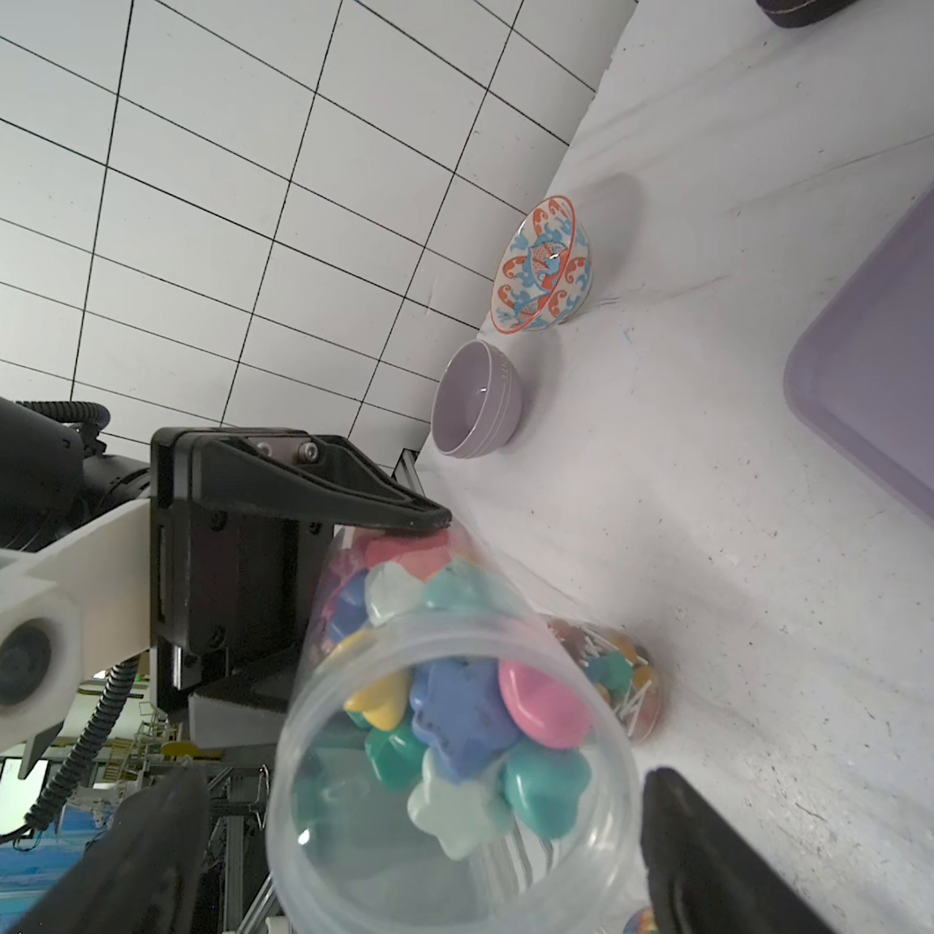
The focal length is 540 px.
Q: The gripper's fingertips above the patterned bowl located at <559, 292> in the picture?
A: No.
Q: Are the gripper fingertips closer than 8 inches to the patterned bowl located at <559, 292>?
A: No.
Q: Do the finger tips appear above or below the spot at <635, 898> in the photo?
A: Above.
